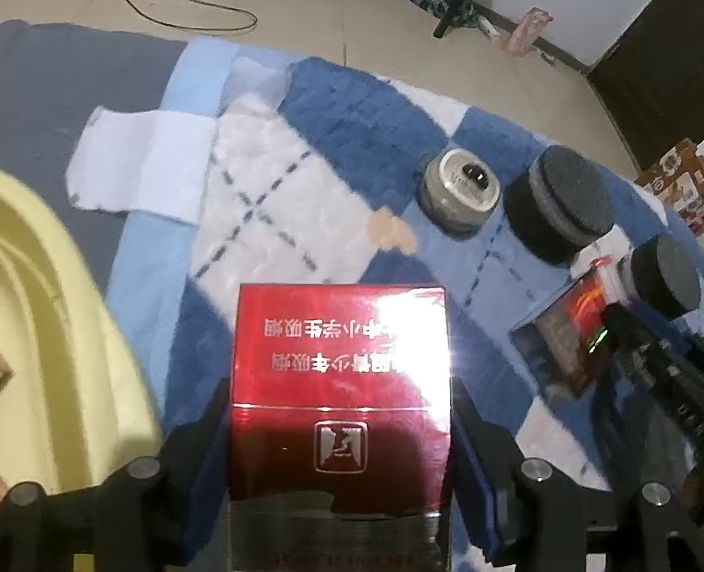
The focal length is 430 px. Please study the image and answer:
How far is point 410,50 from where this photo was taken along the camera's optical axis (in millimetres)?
1264

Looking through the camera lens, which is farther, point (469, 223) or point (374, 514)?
point (469, 223)

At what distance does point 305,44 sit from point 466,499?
4.039 ft

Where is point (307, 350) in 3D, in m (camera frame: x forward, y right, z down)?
(0.102, -0.010, 0.016)

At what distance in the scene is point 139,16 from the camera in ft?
2.911

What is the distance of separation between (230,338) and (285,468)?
0.086 meters

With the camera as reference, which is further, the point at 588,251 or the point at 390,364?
the point at 588,251

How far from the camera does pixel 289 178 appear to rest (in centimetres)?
21.1

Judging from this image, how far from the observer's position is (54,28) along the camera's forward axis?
0.670ft

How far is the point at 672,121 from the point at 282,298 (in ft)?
6.641

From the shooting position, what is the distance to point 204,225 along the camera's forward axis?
0.185 metres

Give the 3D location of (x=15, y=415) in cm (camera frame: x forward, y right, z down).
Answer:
(12.0, -12.6, 5.0)

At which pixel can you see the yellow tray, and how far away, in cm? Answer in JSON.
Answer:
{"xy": [64, 266], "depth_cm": 12.9}

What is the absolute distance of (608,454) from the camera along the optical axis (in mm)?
216

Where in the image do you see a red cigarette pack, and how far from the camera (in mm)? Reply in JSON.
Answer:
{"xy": [340, 432], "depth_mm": 97}

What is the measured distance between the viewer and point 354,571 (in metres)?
0.086

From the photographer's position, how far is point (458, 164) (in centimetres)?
22.0

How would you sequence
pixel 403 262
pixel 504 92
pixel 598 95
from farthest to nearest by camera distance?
pixel 598 95 → pixel 504 92 → pixel 403 262

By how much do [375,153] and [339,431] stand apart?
0.180m
